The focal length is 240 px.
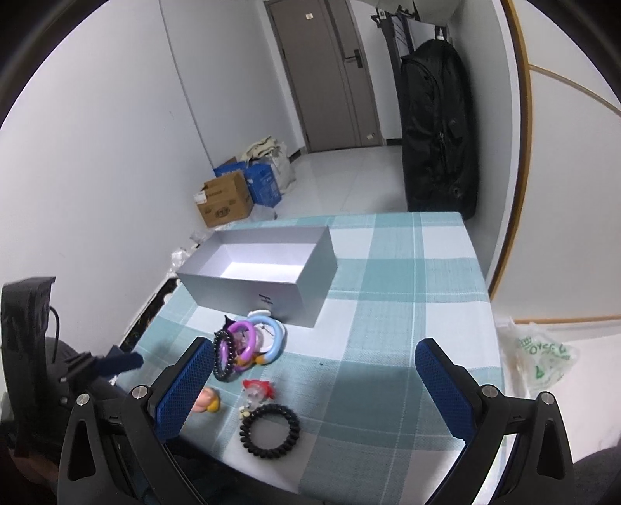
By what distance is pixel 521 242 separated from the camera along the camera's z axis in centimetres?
31.0

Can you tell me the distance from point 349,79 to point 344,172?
3.582 feet

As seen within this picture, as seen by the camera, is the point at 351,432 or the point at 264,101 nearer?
the point at 351,432

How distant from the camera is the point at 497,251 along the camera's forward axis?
0.343 m

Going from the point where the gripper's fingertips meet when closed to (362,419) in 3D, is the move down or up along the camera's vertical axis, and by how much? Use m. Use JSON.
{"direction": "down", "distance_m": 0.079}

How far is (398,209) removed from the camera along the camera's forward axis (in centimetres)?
117.5

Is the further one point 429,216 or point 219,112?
point 219,112

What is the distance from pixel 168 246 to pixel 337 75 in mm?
2151

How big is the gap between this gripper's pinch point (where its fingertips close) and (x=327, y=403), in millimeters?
86

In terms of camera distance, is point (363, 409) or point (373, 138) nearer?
point (363, 409)

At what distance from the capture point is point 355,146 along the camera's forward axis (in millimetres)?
2278

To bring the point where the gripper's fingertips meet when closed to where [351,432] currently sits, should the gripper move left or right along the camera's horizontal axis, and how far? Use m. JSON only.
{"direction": "right", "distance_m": 0.025}

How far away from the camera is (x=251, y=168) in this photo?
136.5 cm

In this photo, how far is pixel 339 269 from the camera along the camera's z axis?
301 mm

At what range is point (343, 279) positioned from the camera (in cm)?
28.3

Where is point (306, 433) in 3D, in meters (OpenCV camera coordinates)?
(-0.008, 0.129, 0.156)

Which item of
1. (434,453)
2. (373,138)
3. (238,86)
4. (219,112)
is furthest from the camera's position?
(373,138)

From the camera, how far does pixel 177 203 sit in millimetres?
1076

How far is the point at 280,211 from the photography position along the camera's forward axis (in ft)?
4.761

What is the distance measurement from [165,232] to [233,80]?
126.9 centimetres

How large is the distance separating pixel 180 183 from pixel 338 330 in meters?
1.249

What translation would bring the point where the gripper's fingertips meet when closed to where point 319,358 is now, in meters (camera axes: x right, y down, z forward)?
(0.001, 0.045, 0.081)

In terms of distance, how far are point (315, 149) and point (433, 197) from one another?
2.314 m

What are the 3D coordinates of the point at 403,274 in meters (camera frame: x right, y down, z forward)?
(0.101, 0.005, 0.265)

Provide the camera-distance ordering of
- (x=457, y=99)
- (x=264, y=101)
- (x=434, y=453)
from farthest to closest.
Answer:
(x=264, y=101), (x=457, y=99), (x=434, y=453)

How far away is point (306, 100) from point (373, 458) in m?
2.696

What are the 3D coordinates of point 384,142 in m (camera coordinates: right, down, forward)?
(0.700, -1.307, 2.152)
